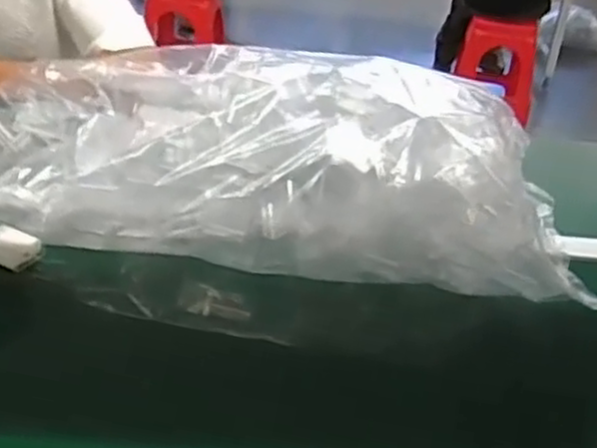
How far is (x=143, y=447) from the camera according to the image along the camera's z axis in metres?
0.727

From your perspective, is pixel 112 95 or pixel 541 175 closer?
pixel 112 95

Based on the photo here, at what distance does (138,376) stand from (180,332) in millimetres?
61

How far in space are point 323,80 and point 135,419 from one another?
40.4 centimetres

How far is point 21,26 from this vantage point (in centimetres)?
107.4

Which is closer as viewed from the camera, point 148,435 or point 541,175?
point 148,435

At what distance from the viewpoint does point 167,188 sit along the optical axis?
27.08 inches

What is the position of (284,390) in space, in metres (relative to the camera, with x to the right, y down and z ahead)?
(-0.015, 0.170, 0.736)

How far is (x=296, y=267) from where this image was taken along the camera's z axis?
2.352ft

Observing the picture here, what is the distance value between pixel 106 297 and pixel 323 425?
25.8cm

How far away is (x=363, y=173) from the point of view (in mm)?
702

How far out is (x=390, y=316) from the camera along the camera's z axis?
2.402ft

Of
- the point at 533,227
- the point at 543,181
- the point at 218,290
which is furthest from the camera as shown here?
the point at 543,181

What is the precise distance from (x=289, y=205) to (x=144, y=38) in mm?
519

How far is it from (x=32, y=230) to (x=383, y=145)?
1.162ft

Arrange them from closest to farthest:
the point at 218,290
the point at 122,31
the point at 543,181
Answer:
1. the point at 218,290
2. the point at 122,31
3. the point at 543,181

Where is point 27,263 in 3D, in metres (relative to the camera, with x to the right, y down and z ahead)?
(-0.261, 0.039, 0.702)

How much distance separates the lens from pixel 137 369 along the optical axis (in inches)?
29.32

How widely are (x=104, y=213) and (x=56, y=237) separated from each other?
0.055m

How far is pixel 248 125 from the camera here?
728 millimetres

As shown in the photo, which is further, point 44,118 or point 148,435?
point 44,118

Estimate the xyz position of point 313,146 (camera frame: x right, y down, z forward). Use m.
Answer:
(0.015, -0.075, 0.706)

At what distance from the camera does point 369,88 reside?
2.539 feet
